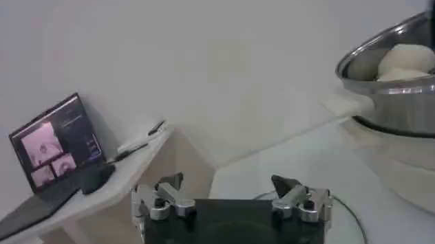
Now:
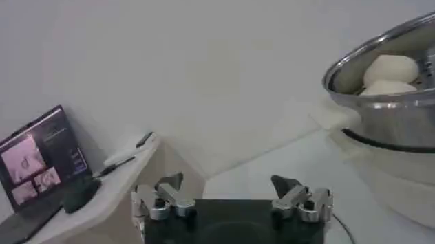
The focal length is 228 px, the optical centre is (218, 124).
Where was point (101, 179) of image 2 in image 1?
[115, 164]
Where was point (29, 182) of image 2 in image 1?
[48, 166]
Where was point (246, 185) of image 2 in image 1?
[255, 174]
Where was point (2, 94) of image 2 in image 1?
[23, 81]
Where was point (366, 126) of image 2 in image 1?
[379, 113]
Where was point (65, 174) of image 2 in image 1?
[81, 160]
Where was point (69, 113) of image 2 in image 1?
[85, 101]
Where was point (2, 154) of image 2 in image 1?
[22, 139]
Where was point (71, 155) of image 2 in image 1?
[87, 142]
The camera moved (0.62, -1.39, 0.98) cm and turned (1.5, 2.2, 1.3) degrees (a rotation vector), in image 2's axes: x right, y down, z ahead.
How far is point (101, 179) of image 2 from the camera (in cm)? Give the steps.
In image 1: (115, 164)
Lens distortion: small
Corrected for the turn = (115, 164) rotated by (-1.5, -2.2, -1.3) degrees = (105, 173)
Parallax in y = 173 - 179 = -6 px, too small to triangulate
Depth ≈ 63.8 cm
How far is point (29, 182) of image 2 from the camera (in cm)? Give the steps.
In image 1: (48, 166)
Lens distortion: small
Corrected for the turn = (48, 166) rotated by (-1.5, -2.2, -1.3) degrees = (34, 178)
Parallax in x = 34 - 29 = 5 px, too small to triangulate
Depth ≈ 78.7 cm
